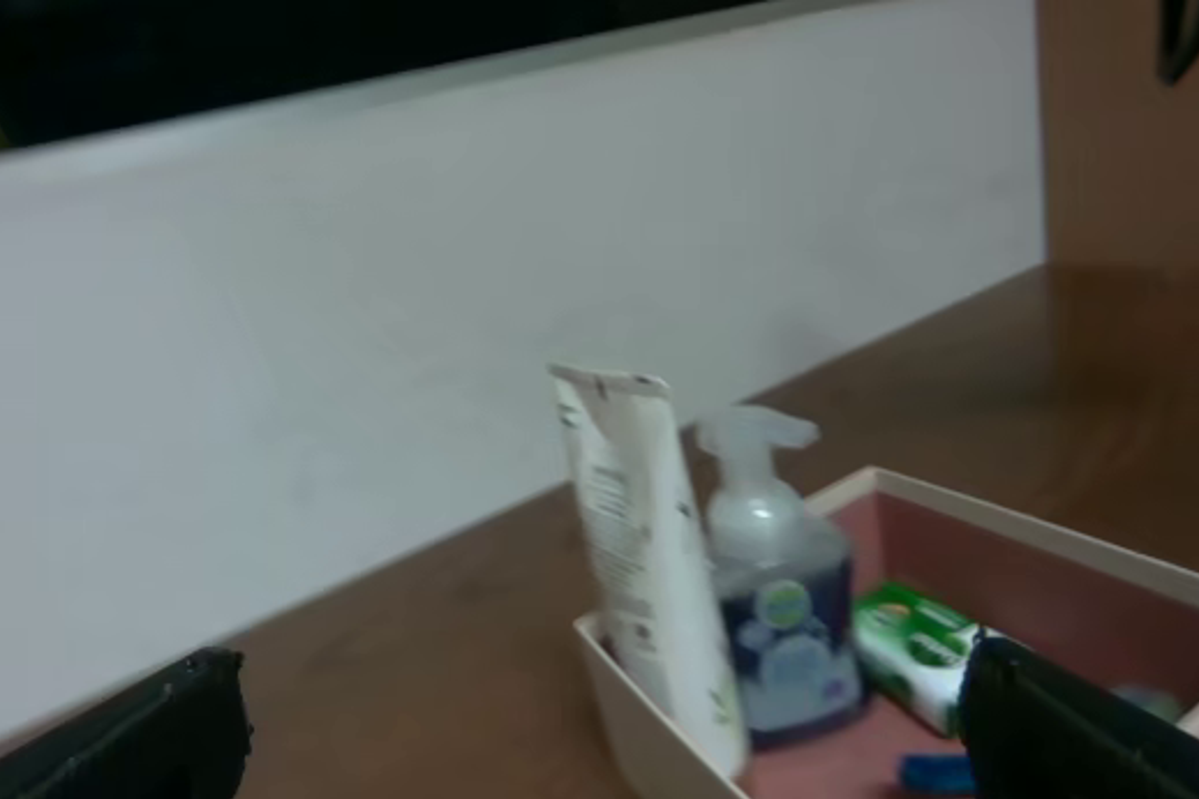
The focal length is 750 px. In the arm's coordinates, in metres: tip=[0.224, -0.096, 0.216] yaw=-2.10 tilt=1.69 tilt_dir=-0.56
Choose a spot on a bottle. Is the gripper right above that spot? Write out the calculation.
Bottle: pixel (779, 550)
Spot straight below the gripper: below the picture
Gap right in the picture ≈ 0.062 m
Gap up in the picture ≈ 0.213 m
Picture right, in the arm's axes = (cos(yaw), sin(yaw)) = (cos(-2.10), sin(-2.10)) = (-0.505, -0.863)
Picture up, in the arm's axes = (-sin(yaw), cos(yaw)) = (0.863, -0.505)
Move = gap right × picture right + gap up × picture up = 0.062 × (-0.505, -0.863) + 0.213 × (0.863, -0.505) = (0.153, -0.161) m
Goal = tip + move = (0.224, -0.096) + (0.153, -0.161) = (0.377, -0.257) m
Length of the move = √(0.153² + (-0.161)²) = 0.222 m
Lined up (within 0.02 m)? 0.222 ≥ 0.02, so no
